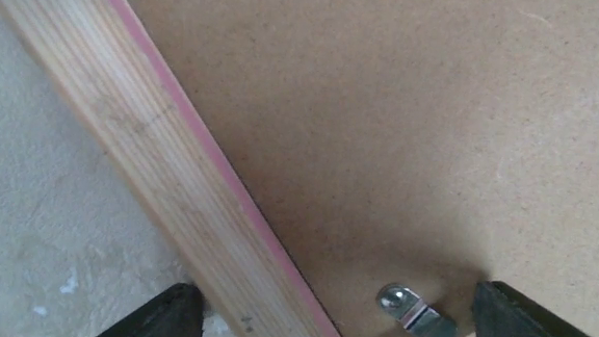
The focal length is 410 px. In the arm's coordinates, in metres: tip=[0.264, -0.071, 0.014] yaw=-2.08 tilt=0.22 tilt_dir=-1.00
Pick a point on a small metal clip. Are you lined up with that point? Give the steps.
Small metal clip: at (424, 322)
Where the gripper would land: (335, 296)
Offset right in the picture ≈ 0.023 m
Offset up in the picture ≈ -0.010 m
Picture right, in the arm's axes = (cos(yaw), sin(yaw)) = (cos(-2.08), sin(-2.08)) = (-0.487, -0.873)
Picture up, in the arm's axes = (-sin(yaw), cos(yaw)) = (0.873, -0.487)
Move = offset right × picture right + offset up × picture up = 0.023 × (-0.487, -0.873) + (-0.010) × (0.873, -0.487) = (-0.020, -0.015) m
New position = tip + move = (0.264, -0.071) + (-0.020, -0.015) = (0.244, -0.086) m
Length of the move = √((-0.020)² + (-0.015)²) = 0.025 m
Lined up (within 0.02 m)? 0.025 ≥ 0.02, so no
